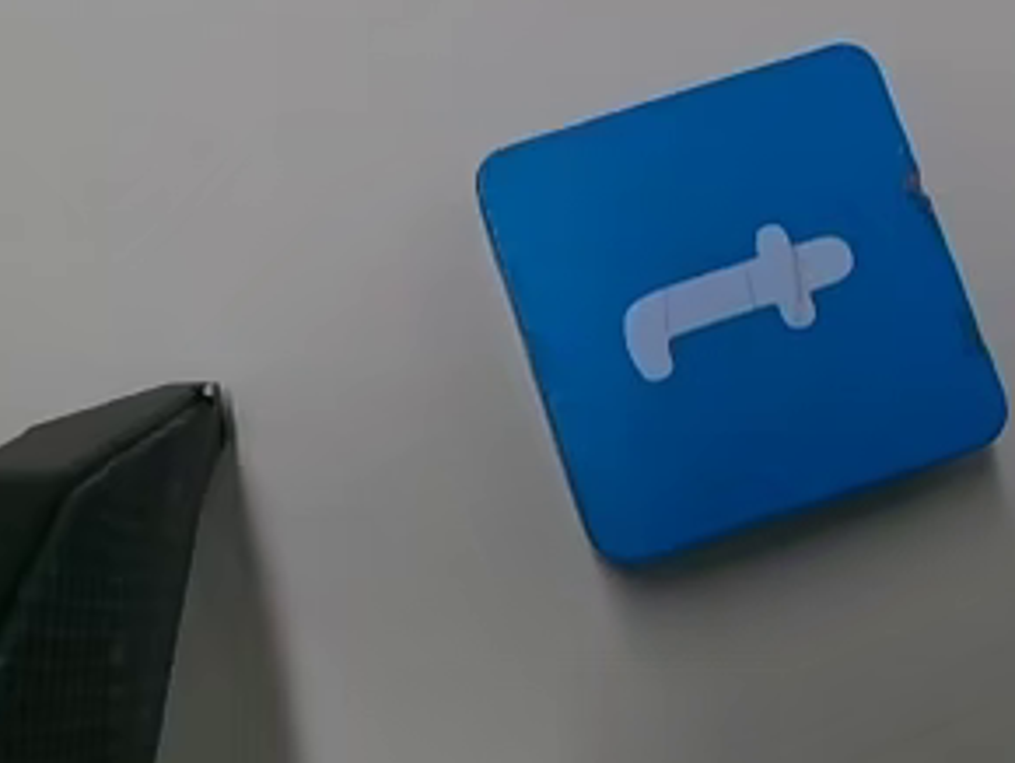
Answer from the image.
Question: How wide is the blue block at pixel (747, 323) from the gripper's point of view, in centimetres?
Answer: 3.2 centimetres

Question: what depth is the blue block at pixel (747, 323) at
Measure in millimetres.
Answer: 100 millimetres

